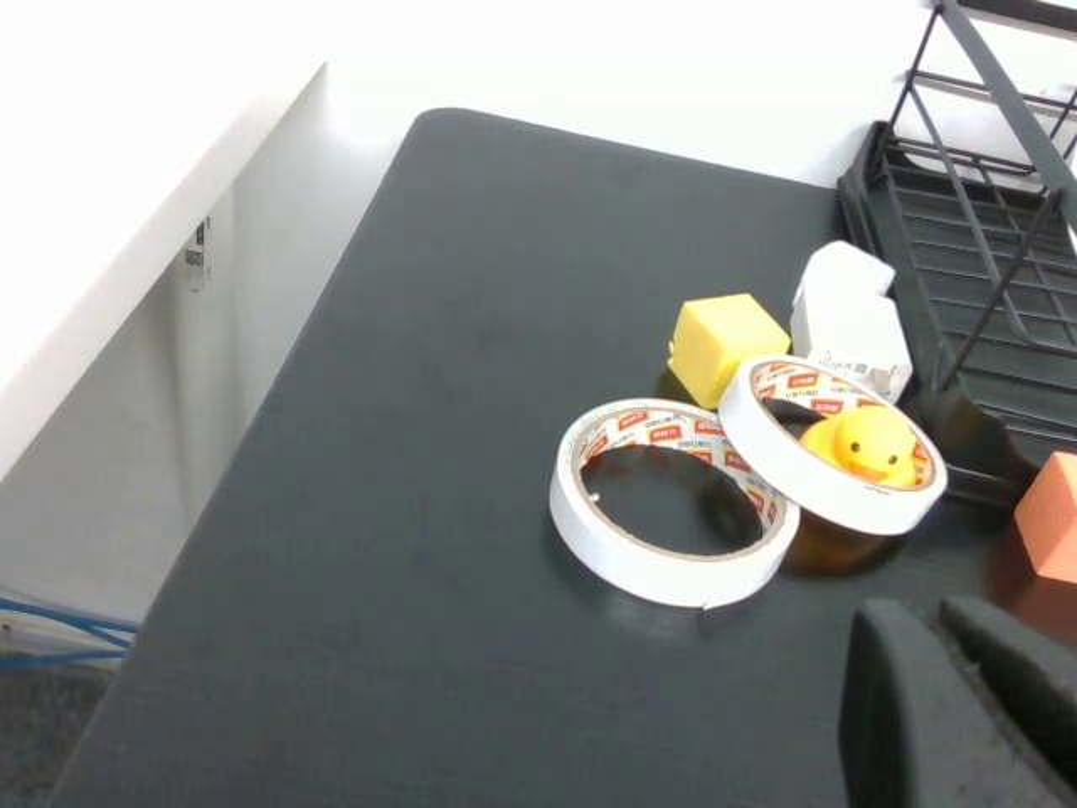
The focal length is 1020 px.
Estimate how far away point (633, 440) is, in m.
0.419
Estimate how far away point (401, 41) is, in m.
0.654
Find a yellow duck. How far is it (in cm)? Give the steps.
Pixel: (869, 441)
Opposite edges: (818, 424), (910, 455)
Span in the image = √((910 − 818)² + (455 − 424)²) = 97 px
Real span ≈ 3.9 cm
Depth = focal length × real span / span in the image = 1020 × 3.9 / 97 = 41.0 cm
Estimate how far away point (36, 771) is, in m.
1.059
